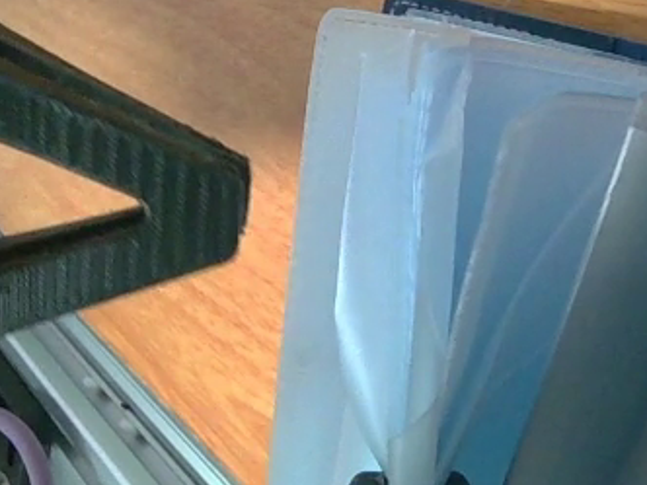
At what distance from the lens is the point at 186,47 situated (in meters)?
0.227

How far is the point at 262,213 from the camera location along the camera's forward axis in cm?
20.3

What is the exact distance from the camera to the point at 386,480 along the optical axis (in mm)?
85

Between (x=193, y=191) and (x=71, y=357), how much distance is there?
0.221 meters

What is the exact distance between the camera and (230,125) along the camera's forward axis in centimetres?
21.2

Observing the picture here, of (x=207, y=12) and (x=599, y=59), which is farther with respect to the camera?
(x=207, y=12)

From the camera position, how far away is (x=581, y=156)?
10.0 centimetres

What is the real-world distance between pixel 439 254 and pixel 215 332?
13.4 centimetres

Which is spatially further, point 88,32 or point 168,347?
point 88,32

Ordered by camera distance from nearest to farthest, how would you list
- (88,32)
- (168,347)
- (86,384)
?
(168,347) → (88,32) → (86,384)

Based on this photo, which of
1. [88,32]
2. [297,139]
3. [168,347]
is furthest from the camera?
[88,32]

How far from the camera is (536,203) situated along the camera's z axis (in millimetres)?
99

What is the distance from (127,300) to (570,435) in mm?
177

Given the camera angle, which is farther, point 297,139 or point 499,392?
point 297,139

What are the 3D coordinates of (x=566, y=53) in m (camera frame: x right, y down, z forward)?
(0.040, -0.031, 0.124)

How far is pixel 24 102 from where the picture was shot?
114 millimetres

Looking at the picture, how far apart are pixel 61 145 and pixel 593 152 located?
0.077 metres

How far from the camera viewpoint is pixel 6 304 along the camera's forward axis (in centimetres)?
12.1

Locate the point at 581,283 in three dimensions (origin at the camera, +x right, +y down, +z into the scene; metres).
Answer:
(0.036, 0.006, 0.105)

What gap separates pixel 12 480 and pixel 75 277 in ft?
0.700

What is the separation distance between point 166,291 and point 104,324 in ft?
0.140

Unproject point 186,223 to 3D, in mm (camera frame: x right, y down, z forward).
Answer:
(-22, -3, 126)

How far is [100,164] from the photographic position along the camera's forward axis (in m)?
0.120
